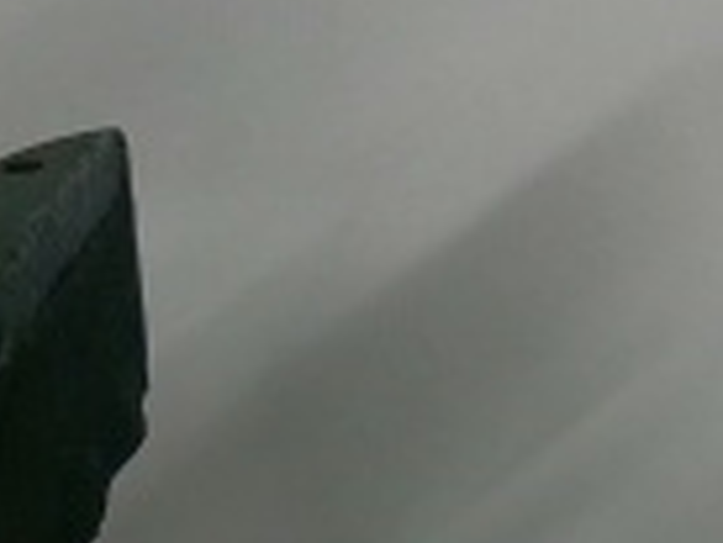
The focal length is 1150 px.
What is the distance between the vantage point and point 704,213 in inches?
5.14

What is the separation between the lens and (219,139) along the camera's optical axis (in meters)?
0.13

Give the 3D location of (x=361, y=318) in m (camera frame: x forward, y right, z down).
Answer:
(0.129, 0.000, 0.005)

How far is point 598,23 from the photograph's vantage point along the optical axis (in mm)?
130

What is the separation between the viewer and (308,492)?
0.13 meters

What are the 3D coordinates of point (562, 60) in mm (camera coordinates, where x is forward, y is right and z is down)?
(130, 23, -24)

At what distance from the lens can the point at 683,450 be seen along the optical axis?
0.426 feet

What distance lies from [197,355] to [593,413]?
0.148 feet

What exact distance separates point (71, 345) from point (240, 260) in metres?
0.04

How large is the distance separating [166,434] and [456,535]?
0.03 metres

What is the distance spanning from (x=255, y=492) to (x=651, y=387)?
1.82 inches

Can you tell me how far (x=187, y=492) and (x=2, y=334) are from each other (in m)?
0.06

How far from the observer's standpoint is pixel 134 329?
0.11 meters

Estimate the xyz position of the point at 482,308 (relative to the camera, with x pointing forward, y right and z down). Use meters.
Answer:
(0.129, 0.014, 0.004)

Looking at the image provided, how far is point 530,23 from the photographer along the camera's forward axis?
130 millimetres

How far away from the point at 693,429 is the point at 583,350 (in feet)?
0.05

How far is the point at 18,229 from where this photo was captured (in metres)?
0.09

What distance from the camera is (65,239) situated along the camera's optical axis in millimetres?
91
